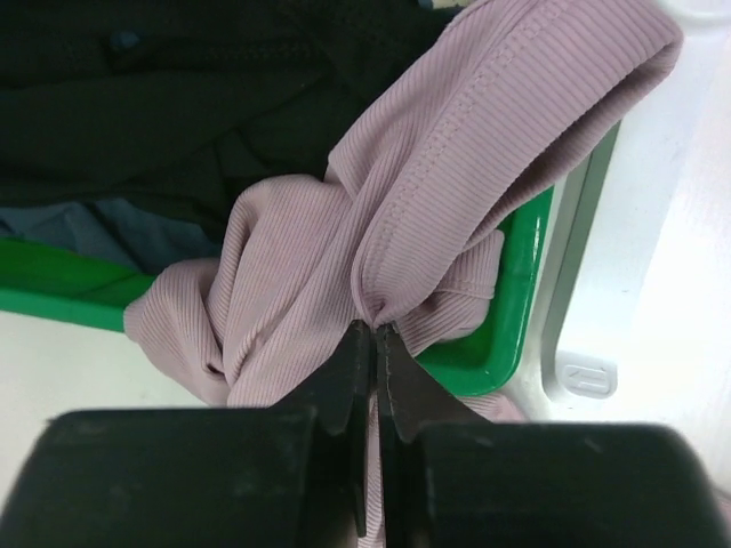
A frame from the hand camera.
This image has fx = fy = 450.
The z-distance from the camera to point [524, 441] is 32 millimetres.
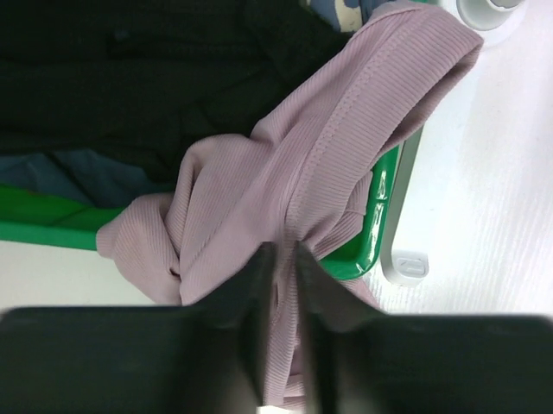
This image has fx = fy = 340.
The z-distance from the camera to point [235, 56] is 147 millimetres.
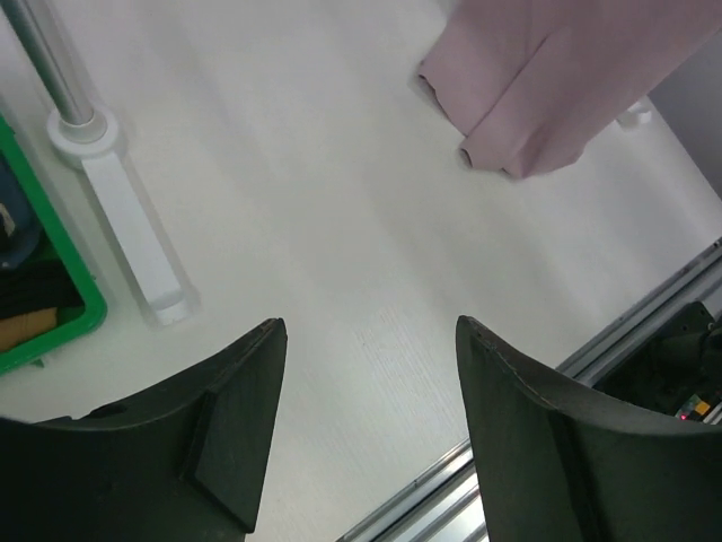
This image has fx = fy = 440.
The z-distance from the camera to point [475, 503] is 403 millimetres.
